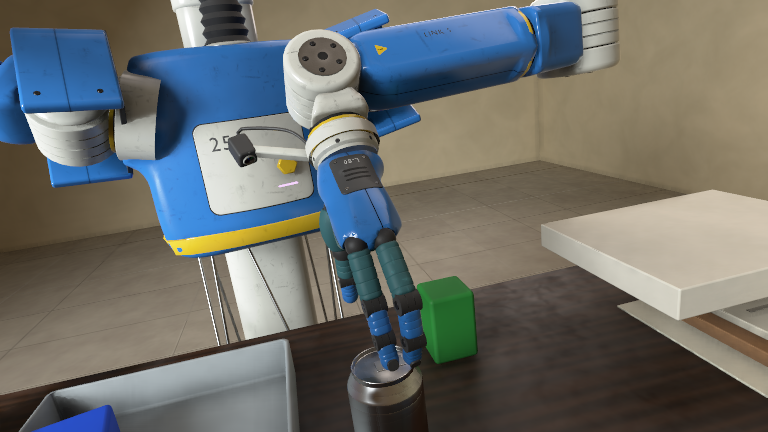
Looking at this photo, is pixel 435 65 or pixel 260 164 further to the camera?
pixel 260 164

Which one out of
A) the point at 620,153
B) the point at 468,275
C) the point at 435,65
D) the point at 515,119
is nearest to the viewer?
the point at 435,65

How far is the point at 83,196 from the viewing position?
4305 mm

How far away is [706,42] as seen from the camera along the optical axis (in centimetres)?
306.1

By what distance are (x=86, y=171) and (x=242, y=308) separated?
395mm

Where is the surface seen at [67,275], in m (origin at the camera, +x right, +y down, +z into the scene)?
(-2.398, 0.451, 3.383)

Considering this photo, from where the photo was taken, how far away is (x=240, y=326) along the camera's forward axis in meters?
2.276

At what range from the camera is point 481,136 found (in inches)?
200.53

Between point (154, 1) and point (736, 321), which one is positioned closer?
point (736, 321)

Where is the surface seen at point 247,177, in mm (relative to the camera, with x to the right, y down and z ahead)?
(-202, -57, 662)

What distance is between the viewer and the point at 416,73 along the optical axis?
412mm

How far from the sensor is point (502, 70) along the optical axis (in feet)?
1.505

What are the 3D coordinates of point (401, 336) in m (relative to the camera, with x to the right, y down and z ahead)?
(0.012, 0.086, 0.318)

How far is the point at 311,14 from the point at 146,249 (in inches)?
105.15

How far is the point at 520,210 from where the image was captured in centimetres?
355.4

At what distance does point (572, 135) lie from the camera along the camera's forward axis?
465.4 centimetres

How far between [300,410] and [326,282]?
2212 millimetres

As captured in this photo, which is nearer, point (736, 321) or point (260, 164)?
point (736, 321)

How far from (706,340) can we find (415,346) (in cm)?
39.8

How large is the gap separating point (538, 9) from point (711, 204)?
369 mm

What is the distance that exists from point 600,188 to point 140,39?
170.92 inches

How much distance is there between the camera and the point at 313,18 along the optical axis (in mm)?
4383

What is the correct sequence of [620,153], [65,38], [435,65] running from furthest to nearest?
[620,153] → [65,38] → [435,65]
